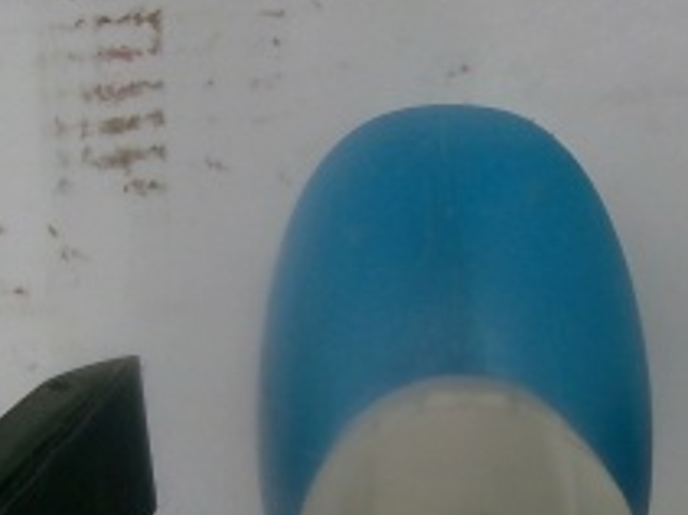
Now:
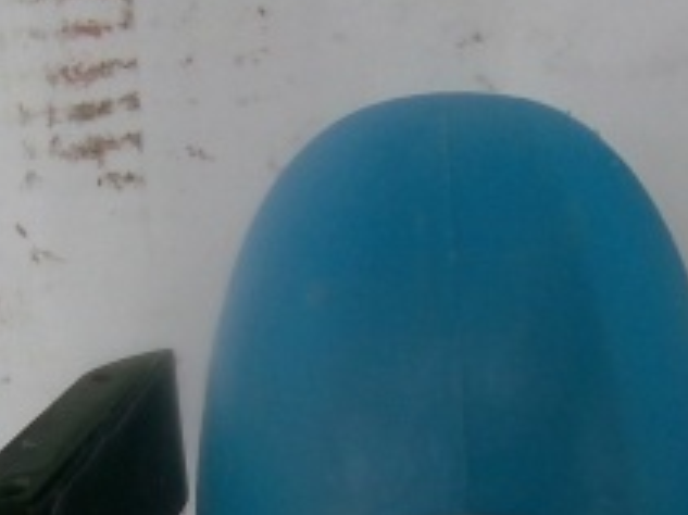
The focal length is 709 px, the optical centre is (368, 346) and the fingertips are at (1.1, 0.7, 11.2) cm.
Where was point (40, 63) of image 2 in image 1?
[77, 82]
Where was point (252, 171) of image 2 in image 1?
[265, 181]
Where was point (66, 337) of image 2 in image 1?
[90, 329]
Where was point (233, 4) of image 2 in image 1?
[250, 35]
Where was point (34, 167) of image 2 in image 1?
[66, 175]
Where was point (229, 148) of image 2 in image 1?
[244, 161]
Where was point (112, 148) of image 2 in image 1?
[138, 158]
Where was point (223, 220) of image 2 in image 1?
[237, 224]
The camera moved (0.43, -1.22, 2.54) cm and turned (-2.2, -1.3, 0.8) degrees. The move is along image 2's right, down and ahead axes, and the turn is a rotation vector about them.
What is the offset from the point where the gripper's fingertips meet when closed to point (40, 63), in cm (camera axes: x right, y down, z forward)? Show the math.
Same point in image 1: (77, 82)
Lens distortion: small
With the camera's turn undone = (77, 82) rotated by (2.2, 1.3, -0.8) degrees = (88, 57)
Shift in x = 88 − 40 = 48 px
Pixels from centre = 88 − 368 = -280 px
Depth = (focal length × move right − pixels from centre × move ahead) ÷ shift = (709 × 0.43 − (-280) × 2.54) ÷ 48 = (304.87 − (-711.2)) ÷ 48 = 1016.07 ÷ 48 = 21.2 cm
Right of the camera ≈ -9.9 cm
Down from the camera ≈ -8.6 cm
From the fingertips = (right, down, depth) − fingertips = (-9.9, -8.6, 21.2) − (1.1, 0.7, 11.2) = (-11.0, -9.3, 10.0) cm
Between the fingers? no
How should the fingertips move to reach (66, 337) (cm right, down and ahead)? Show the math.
Same point in image 1: (90, 329)
Lens distortion: small
With the camera's turn undone = (90, 329) rotated by (2.2, 1.3, -0.8) degrees = (108, 306)
Shift in x = 108 − 66 = 42 px
Pixels from centre = 108 − 368 = -260 px
Depth = (focal length × move right − pixels from centre × move ahead) ÷ shift = (709 × 0.43 − (-260) × 2.54) ÷ 42 = (304.87 − (-660.4)) ÷ 42 = 965.27 ÷ 42 = 23.0 cm
Right of the camera = (x − centre x) × depth ÷ focal length = (66 − 368) × 23.0 ÷ 709 = -9.8 cm
Down from the camera = (y − centre y) × depth ÷ focal length = (337 − 346) × 23.0 ÷ 709 = -0.3 cm
From the fingertips = (right, down, depth) − fingertips = (-9.8, -0.3, 23.0) − (1.1, 0.7, 11.2) = (-10.9, -1.0, 11.8) cm
Between the fingers? no
